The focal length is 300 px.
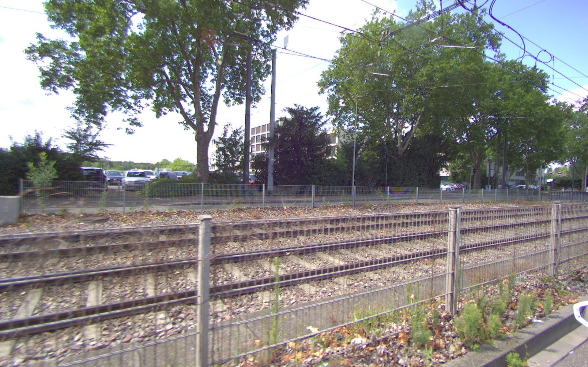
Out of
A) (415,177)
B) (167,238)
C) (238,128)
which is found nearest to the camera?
(167,238)

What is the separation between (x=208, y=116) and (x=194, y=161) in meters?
3.25

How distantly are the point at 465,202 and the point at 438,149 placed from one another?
58.5ft

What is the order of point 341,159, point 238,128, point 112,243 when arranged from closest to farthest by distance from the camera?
1. point 112,243
2. point 238,128
3. point 341,159

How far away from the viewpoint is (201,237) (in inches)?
316

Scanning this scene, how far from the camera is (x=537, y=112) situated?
32.5 m

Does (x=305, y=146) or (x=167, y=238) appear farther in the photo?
(x=305, y=146)

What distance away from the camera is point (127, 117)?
61.6 feet

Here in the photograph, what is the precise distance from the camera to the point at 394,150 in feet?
108

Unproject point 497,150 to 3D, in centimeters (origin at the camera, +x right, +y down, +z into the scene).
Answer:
(3192, -530, 4780)

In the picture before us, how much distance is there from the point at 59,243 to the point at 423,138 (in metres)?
35.4

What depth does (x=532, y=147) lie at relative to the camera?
46.2 metres

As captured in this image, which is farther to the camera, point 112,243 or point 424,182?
point 424,182

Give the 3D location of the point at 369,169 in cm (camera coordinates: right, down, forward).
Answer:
(731, -155, 3007)

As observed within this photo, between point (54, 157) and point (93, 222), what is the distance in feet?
36.9

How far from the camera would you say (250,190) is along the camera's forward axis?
76.9 ft

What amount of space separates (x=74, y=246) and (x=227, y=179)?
1523 cm

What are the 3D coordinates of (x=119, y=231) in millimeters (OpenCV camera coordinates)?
(-4736, 1172, 8093)

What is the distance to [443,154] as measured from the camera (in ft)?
121

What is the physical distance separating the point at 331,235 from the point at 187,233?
3.92m

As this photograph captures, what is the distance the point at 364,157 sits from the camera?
109ft

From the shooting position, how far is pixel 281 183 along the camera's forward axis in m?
24.1

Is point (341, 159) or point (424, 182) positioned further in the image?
point (424, 182)
